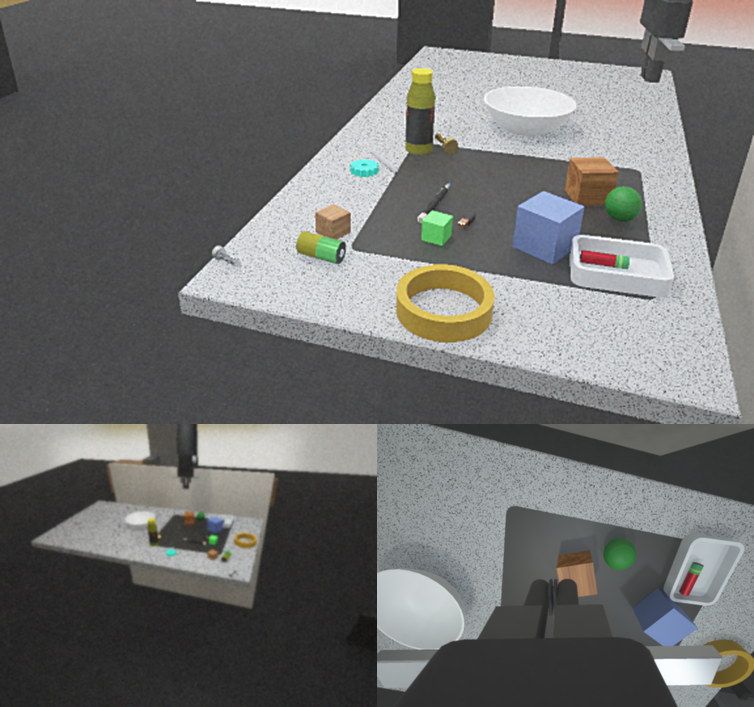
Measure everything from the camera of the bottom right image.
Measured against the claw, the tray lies right.
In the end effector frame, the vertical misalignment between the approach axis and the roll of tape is 25 centimetres down.
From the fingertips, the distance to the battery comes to 24 centimetres.
